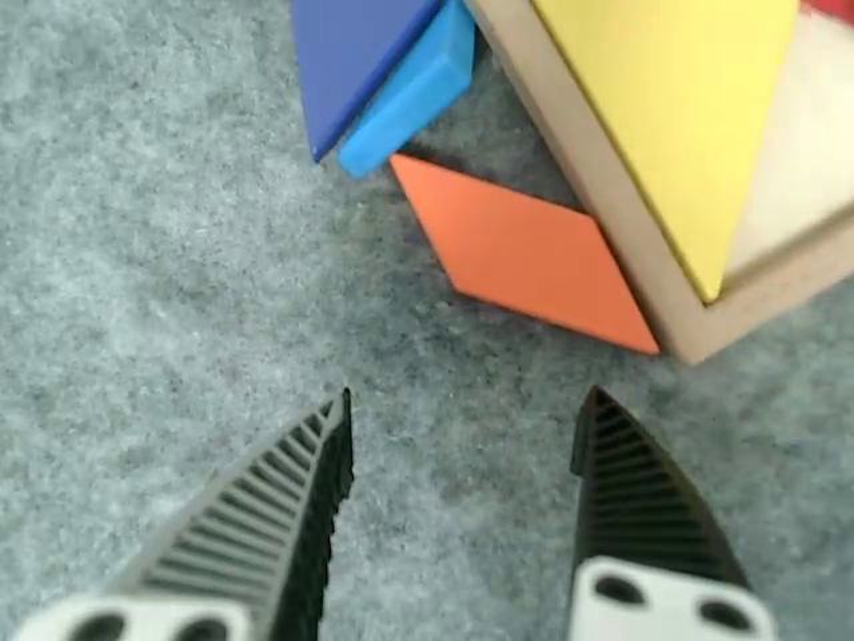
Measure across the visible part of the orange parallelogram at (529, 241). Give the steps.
True size ~ 2.5 cm
Opposite edges: (508, 306), (543, 200)
Size in pixels = sqrt((543 - 508)**2 + (306 - 200)**2) = 112 px
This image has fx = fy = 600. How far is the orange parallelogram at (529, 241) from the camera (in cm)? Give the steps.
Distance from the camera = focal length * true size / size in pixels = 600 * 2.5 / 112 = 13.4 cm
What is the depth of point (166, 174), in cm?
14.6
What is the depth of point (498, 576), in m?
0.149
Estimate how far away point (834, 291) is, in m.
0.144
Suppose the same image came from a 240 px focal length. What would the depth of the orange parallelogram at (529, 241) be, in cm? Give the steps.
Distance from the camera = focal length * true size / size in pixels = 240 * 2.5 / 112 = 5.4 cm
